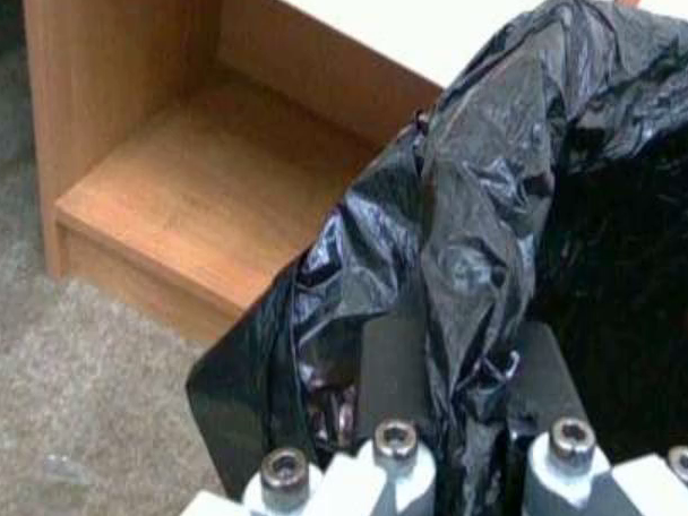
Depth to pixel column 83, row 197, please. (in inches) 20.5 inches
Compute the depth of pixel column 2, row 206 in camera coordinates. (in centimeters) 58.6 centimeters
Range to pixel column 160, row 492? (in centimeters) 44.4 centimeters
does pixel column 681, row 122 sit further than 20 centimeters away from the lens nope
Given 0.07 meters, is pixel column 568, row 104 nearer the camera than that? nope
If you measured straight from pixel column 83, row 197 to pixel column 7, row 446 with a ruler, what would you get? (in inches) 6.7 inches
